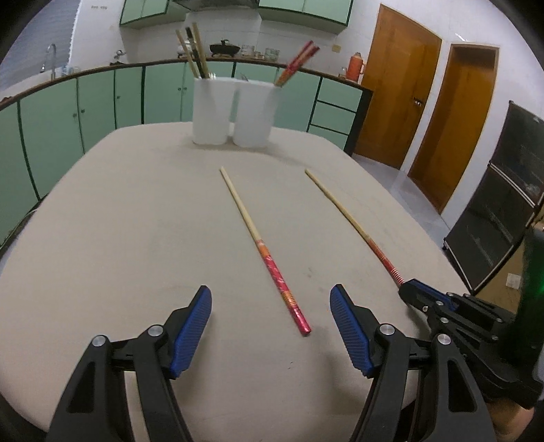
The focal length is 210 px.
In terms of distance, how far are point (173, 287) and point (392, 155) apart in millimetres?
2774

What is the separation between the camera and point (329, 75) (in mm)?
1389

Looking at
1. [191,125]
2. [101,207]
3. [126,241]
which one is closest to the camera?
[126,241]

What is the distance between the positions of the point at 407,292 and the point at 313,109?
5.822 ft

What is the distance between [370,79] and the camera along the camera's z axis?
1.73 meters

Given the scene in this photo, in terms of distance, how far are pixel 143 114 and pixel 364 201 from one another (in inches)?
87.94

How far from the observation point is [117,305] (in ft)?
0.36

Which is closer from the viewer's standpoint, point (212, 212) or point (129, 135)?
point (212, 212)

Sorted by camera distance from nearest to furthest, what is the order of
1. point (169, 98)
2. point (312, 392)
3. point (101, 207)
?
1. point (312, 392)
2. point (101, 207)
3. point (169, 98)

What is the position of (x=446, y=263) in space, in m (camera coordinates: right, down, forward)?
(0.247, 0.055, 0.219)

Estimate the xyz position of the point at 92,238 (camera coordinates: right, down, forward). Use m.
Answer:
(-0.168, 0.013, 0.145)

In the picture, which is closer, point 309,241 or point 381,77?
point 309,241

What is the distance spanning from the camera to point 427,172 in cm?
198.0

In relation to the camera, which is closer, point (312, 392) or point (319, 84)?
point (312, 392)

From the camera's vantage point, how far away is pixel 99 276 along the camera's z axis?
0.395 feet

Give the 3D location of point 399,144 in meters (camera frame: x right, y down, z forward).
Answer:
(1.562, -0.959, 2.141)

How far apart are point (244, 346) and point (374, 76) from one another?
2546 mm

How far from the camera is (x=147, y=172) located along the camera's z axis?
247 mm

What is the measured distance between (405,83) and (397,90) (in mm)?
145

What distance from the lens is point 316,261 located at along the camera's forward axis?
0.591ft

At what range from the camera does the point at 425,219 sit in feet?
4.71

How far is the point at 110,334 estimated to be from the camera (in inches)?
3.62

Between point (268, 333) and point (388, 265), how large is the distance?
0.463 ft
